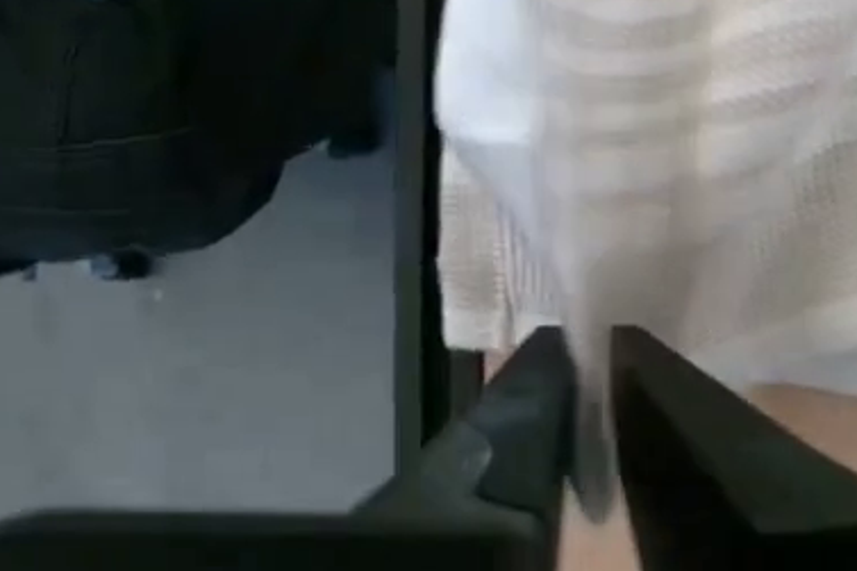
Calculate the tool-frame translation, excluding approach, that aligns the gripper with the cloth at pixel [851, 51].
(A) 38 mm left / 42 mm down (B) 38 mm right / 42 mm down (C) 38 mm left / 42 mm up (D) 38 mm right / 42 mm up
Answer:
D
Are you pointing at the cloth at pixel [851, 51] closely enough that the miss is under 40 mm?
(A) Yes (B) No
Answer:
B
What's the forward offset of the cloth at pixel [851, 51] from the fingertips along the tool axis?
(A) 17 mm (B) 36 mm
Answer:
A
